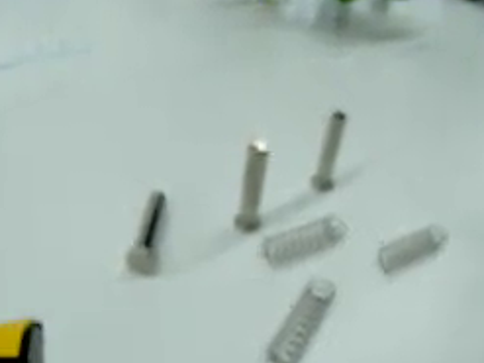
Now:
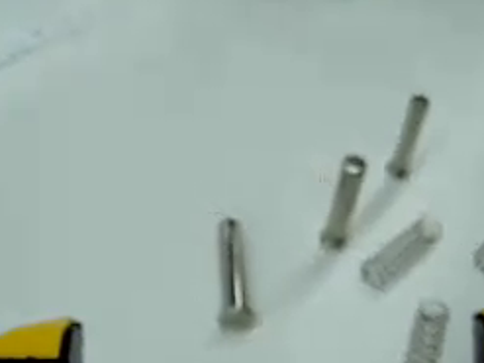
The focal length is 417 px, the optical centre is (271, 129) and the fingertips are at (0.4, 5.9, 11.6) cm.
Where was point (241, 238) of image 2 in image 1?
[166, 208]
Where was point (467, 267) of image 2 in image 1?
[366, 263]
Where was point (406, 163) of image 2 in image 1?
[331, 177]
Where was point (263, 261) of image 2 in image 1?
[179, 229]
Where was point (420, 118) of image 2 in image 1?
[339, 133]
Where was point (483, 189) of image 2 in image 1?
[402, 206]
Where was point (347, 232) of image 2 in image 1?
[260, 220]
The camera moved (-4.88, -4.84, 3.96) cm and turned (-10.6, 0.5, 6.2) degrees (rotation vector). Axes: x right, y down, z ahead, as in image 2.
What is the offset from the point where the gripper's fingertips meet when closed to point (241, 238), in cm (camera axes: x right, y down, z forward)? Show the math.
Same point in image 1: (166, 208)
Lens distortion: small
Corrected for the turn = (166, 208) rotated by (10.6, -0.5, -6.2) degrees = (169, 141)
Shift in y = 141 - 238 = -97 px
Pixels from centre = 141 - 129 = 12 px
Depth = (focal length × move down - pixels from centre × move ahead) / shift = (417 × (-4.84) - 12 × 3.96) / (-97) = (-2018.28 - 47.52) / (-97) = -2065.8 / (-97) = 21.3 cm
Right of the camera = (x - centre x) × depth / focal length = (241 - 271) × 21.3 / 417 = -1.5 cm
Down from the camera = (y - centre y) × depth / focal length = (238 - 129) × 21.3 / 417 = 5.6 cm
From the fingertips = (right, down, depth) - fingertips = (-1.5, 5.6, 21.3) - (0.4, 5.9, 11.6) = (-1.9, -0.3, 9.7) cm
Between the fingers? no
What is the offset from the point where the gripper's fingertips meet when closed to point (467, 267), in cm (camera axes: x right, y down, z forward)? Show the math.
Same point in image 1: (366, 263)
Lens distortion: too large to triangulate
Estimated depth ≈ 20.8 cm
Right of the camera ≈ 11.0 cm
Down from the camera ≈ 7.8 cm
From the fingertips = (right, down, depth) - fingertips = (11.0, 7.8, 20.8) - (0.4, 5.9, 11.6) = (10.6, 1.9, 9.2) cm
Between the fingers? no
